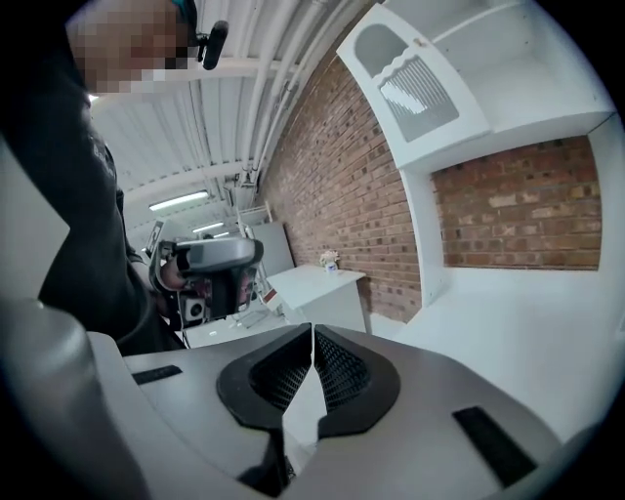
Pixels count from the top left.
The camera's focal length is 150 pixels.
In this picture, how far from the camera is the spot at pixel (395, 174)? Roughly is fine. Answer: approximately 28 inches
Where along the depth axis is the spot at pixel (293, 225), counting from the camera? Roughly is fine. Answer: approximately 84 inches
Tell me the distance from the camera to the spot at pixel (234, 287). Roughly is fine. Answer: approximately 7 inches
